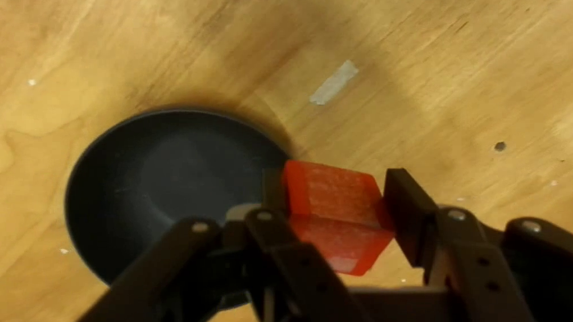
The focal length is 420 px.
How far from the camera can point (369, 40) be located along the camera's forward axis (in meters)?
0.301

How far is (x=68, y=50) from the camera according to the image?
0.285 m

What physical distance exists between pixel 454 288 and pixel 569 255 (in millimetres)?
37

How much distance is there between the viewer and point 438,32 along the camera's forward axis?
0.303 metres

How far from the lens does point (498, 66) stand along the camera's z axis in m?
0.318

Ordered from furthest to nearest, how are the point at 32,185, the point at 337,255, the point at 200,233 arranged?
the point at 32,185, the point at 337,255, the point at 200,233

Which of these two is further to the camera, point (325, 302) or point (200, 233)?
point (200, 233)

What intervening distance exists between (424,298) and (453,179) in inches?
11.18

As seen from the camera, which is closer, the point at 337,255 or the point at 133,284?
the point at 133,284

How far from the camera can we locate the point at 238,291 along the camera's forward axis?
0.394 ft

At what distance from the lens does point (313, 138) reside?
330 mm

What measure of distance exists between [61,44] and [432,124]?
280 mm

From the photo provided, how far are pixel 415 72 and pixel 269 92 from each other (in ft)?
0.355

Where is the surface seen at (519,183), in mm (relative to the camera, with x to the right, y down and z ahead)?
(196, 19, 364)

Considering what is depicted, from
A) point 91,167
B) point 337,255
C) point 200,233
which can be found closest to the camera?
point 200,233

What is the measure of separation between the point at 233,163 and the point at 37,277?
21.6 cm

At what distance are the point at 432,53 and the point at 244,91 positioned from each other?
5.46 inches

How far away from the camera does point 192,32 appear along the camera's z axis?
0.287 m

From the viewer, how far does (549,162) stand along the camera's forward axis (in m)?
0.357

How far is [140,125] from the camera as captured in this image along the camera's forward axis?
26.3 centimetres

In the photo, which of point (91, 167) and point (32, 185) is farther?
point (32, 185)

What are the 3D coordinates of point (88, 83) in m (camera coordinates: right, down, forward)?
(-0.144, -0.057, 0.296)

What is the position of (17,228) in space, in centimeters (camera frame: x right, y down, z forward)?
(-22.9, 5.8, 34.3)
